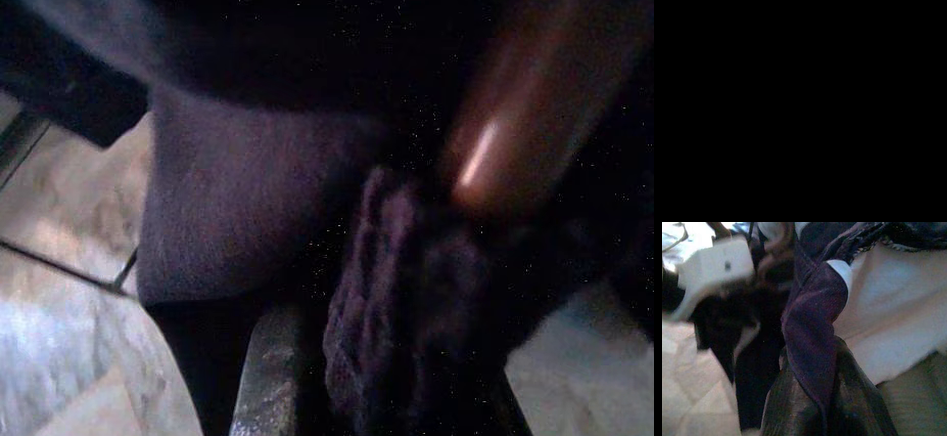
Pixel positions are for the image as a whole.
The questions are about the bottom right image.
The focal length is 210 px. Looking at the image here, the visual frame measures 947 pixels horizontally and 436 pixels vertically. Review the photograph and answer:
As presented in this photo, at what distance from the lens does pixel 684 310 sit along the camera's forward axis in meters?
0.181

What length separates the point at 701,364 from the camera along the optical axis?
90.7 cm

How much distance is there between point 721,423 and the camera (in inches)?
30.63

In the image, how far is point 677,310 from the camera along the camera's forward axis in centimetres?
18.4

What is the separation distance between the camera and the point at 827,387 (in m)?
0.060

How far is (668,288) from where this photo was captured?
17.6 cm

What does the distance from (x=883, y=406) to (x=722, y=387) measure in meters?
0.914

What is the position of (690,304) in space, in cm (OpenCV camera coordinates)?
(-10.0, -2.1, 17.7)

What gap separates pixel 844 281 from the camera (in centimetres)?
7.5

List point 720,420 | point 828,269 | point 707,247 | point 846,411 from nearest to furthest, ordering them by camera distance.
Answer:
1. point 846,411
2. point 828,269
3. point 707,247
4. point 720,420

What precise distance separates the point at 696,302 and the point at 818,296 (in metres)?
0.144

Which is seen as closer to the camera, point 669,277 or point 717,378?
point 669,277

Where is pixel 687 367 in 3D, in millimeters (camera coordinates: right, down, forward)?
(-513, 167, 886)

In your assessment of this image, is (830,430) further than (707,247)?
No

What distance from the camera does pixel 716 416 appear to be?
2.584 feet
